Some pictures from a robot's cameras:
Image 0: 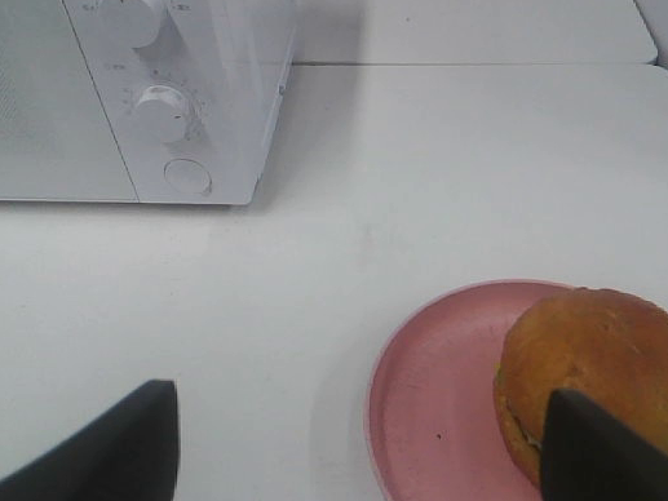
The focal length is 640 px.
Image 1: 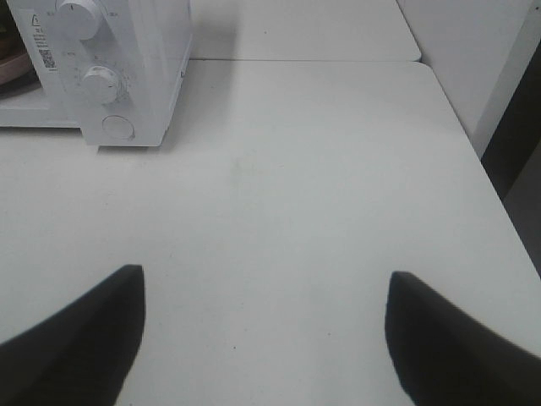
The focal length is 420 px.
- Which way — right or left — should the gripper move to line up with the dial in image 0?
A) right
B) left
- B) left
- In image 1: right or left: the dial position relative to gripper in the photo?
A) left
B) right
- A) left
